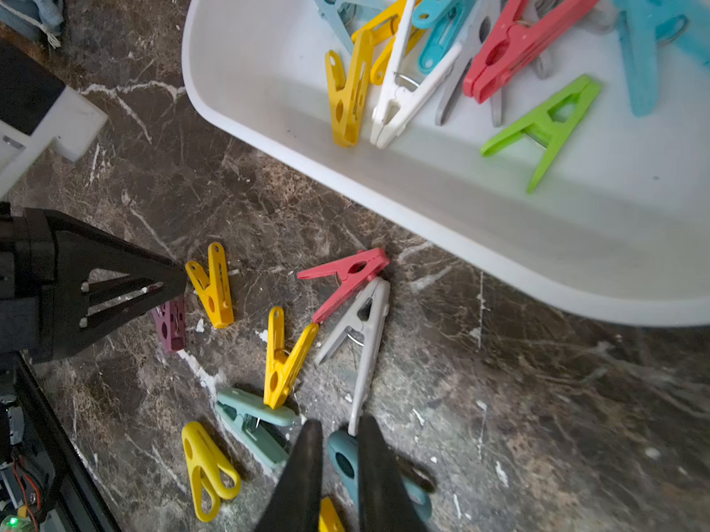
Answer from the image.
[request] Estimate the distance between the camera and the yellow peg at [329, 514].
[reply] ~16.7 cm
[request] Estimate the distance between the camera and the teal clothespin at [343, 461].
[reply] ~16.2 cm
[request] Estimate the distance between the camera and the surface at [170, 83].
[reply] ~25.4 cm
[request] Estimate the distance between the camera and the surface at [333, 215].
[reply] ~18.5 cm
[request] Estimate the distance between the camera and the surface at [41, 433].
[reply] ~28.9 cm
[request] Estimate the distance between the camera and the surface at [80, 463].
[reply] ~27.5 cm
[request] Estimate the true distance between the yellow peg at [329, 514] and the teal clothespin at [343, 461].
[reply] ~3.2 cm
